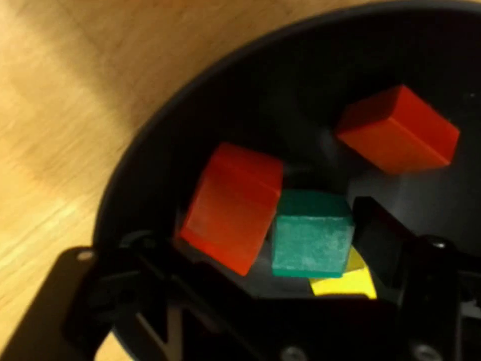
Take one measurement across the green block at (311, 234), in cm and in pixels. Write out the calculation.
Real size ≈ 4.0 cm
Edge pixels: (309, 278), (314, 190)
Apparent size = √((314 - 309)² + (278 - 190)²) = 88 px
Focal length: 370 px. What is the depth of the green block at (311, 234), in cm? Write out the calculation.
Distance from the camera = focal length · real size / apparent size = 370 · 4.0 / 88 = 16.8 cm
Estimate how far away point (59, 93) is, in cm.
15.4
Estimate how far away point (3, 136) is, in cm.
16.1
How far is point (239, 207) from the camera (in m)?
0.144
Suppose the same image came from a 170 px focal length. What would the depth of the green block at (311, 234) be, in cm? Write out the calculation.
Distance from the camera = focal length · real size / apparent size = 170 · 4.0 / 88 = 7.7 cm
